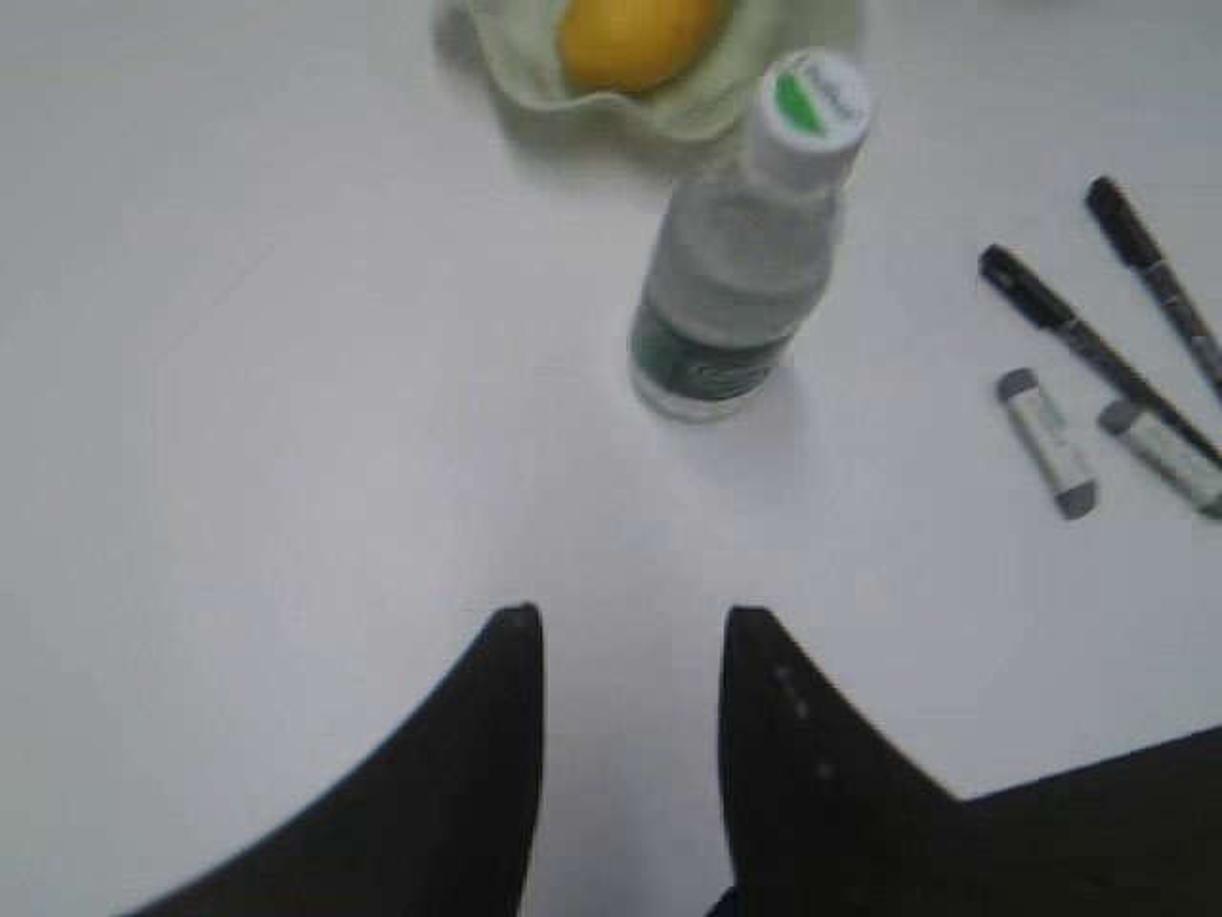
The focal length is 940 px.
- Which side edge of the frame is the white-green cap seen at 808,123 closest to: left or right?
= right
- Does the white-green cap seen at 808,123 lie within pixel columns width / 2 to width?
= yes
- Sorting the bottle seen at 739,268 and the white-green cap seen at 808,123 by pixel row counted from the top, largest first, which ends up first in the list: the white-green cap seen at 808,123 or the bottle seen at 739,268?
= the bottle
- From one position equally far from both, which of the bottle seen at 739,268 or the white-green cap seen at 808,123 would only fit entirely in the frame at a wider zoom?
= the bottle
- When handing tools across in bottom-to-top image order, which of the white-green cap seen at 808,123 or the bottle seen at 739,268 passes over last?
= the white-green cap
